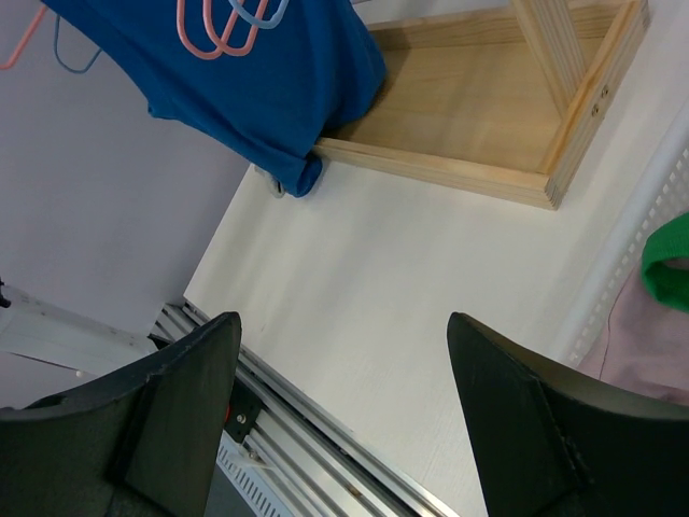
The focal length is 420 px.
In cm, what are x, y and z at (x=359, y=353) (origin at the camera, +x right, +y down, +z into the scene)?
(1.3, 11.8, 54.9)

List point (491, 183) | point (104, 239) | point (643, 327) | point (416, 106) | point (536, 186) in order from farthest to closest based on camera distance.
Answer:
1. point (104, 239)
2. point (416, 106)
3. point (491, 183)
4. point (536, 186)
5. point (643, 327)

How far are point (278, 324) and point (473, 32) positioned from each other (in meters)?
0.515

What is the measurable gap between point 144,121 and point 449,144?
1.851 feet

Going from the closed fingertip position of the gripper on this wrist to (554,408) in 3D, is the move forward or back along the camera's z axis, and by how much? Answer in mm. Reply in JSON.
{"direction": "back", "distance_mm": 76}

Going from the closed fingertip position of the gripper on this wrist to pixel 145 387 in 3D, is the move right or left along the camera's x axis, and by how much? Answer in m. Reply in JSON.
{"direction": "left", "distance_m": 0.038}

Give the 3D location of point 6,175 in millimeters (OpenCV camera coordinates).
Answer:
(-547, -141, 666)

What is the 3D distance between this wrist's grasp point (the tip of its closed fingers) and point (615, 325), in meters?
0.247

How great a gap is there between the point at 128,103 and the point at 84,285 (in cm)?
34.8

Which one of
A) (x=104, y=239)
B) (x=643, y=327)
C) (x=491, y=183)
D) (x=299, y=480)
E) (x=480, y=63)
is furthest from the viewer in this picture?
(x=104, y=239)

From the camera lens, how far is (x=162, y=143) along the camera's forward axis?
809mm

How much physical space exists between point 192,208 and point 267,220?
21.0 cm

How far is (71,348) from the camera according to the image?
49.3 centimetres

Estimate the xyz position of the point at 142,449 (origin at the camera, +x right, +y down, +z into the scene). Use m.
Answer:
(-0.038, 0.034, 0.077)

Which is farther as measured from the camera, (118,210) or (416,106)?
(118,210)

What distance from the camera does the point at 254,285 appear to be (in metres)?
0.738

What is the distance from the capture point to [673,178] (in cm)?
31.6

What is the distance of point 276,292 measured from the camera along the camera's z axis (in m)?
0.696

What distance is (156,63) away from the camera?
0.486 meters

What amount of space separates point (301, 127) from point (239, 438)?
0.464 meters

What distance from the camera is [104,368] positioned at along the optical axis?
52.8 centimetres

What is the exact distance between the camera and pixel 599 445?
60 millimetres

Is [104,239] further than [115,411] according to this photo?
Yes

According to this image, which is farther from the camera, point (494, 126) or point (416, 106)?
point (416, 106)

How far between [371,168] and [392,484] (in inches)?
16.99

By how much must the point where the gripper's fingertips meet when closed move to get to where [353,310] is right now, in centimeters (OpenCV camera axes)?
(0.8, 4.6, 43.2)

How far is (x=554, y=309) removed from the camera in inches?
16.57
